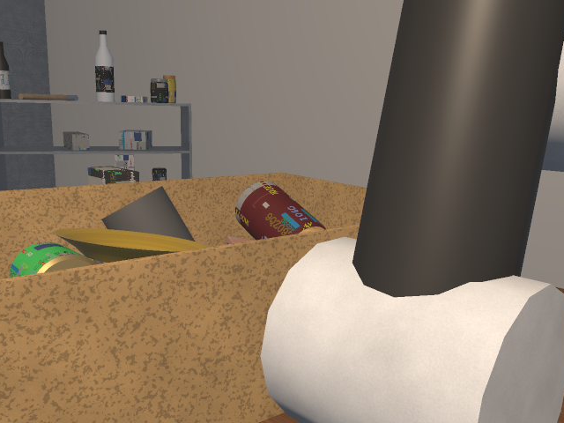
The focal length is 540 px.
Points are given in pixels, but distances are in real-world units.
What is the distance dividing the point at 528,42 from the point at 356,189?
1.914 feet

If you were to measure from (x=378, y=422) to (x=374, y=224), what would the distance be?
3.28 inches

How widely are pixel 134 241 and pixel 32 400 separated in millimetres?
291

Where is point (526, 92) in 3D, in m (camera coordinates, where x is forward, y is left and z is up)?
(0.223, -0.102, 0.050)

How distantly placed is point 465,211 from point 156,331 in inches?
10.99

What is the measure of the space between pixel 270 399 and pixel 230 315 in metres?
0.10

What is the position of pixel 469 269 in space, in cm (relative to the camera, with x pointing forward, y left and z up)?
(22.2, -7.7, -2.4)

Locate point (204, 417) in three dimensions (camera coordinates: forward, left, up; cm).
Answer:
(46.0, 6.5, -17.4)

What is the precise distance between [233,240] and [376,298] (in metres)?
0.45

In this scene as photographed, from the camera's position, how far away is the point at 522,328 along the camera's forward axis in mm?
204

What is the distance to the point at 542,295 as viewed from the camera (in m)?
0.21

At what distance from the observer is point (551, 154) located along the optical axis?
26.2 centimetres

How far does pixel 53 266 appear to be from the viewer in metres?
0.54

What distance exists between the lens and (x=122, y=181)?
2.636 ft

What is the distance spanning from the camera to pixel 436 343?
0.21 metres

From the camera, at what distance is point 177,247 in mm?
641

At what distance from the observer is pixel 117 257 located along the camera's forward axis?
53.5 cm

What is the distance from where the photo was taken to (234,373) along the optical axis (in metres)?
0.47
